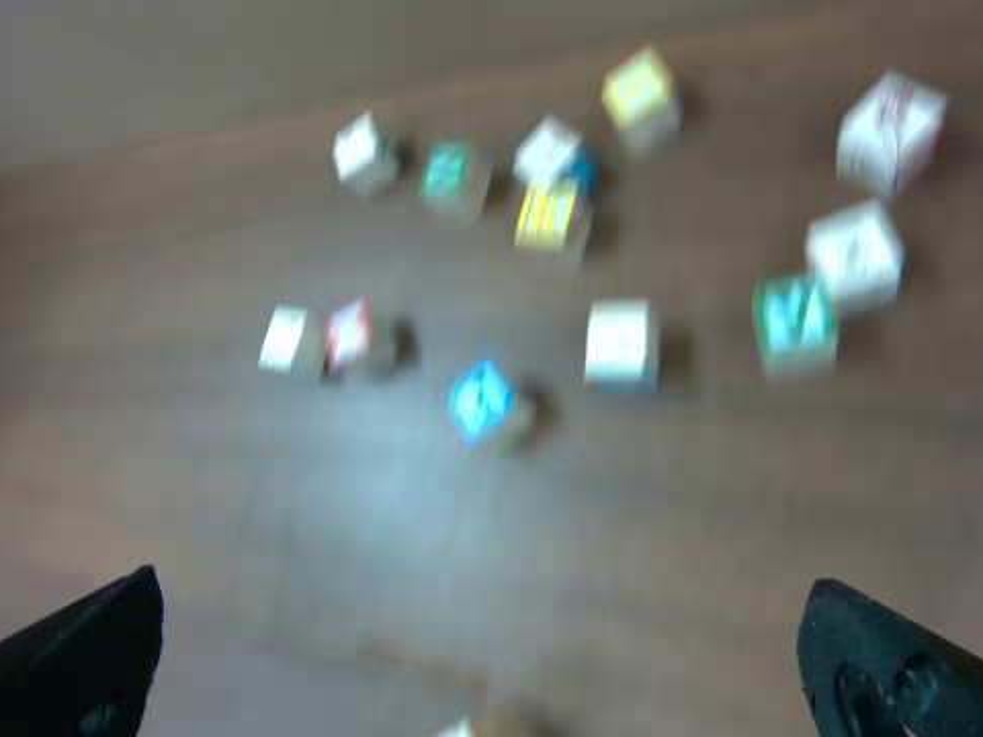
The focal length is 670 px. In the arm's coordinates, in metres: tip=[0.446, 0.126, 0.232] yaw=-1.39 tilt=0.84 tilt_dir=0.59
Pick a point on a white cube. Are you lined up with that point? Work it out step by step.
White cube: at (889, 134)
Where the gripper would land if it went straight down: (700, 598)
Gap right in the image ≈ 0.106 m
Gap up in the image ≈ 0.195 m
Image right, in the arm's axes = (cos(yaw), sin(yaw)) = (cos(-1.39), sin(-1.39)) = (0.180, -0.984)
Image up, in the arm's axes = (-sin(yaw), cos(yaw)) = (0.984, 0.180)
Move = gap right × image right + gap up × image up = 0.106 × (0.180, -0.984) + 0.195 × (0.984, 0.180) = (0.211, -0.069) m
New position = tip + move = (0.446, 0.126) + (0.211, -0.069) = (0.657, 0.057) m
Length of the move = √(0.211² + (-0.069)²) = 0.222 m
Lined up (within 0.02 m)? 0.222 ≥ 0.02, so no
